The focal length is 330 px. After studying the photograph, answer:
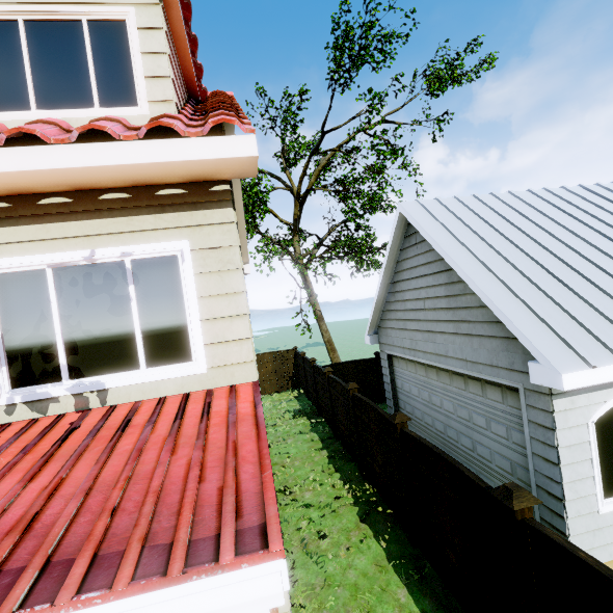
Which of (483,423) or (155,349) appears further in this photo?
(483,423)

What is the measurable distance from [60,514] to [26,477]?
1.99 feet

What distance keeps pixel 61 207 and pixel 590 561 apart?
5.65 m

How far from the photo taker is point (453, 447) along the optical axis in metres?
7.39

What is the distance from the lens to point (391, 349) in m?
9.69

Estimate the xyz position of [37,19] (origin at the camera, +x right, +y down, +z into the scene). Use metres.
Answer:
(-2.67, -2.85, 3.31)

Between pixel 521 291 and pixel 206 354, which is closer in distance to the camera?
pixel 206 354

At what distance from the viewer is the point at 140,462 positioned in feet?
7.70

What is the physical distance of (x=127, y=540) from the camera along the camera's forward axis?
171 centimetres

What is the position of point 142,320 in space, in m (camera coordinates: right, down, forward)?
(-1.71, 0.15, 3.42)

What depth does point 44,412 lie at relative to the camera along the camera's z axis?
3.18m

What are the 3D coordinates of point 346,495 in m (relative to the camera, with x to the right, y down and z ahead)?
(0.96, 4.55, 7.93)

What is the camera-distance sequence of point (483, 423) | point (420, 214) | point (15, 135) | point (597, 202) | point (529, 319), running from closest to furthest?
point (15, 135) → point (529, 319) → point (483, 423) → point (420, 214) → point (597, 202)

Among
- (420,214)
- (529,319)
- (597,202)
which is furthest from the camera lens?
(597,202)

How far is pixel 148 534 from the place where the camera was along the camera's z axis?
174 centimetres

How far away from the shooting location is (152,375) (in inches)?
132

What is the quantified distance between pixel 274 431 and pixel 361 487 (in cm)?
534

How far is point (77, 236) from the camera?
10.8 ft

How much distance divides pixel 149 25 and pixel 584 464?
763cm

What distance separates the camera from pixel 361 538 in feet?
21.0

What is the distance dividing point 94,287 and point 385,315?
7.86m

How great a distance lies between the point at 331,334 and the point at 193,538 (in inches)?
2125

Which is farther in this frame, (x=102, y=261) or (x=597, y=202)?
(x=597, y=202)
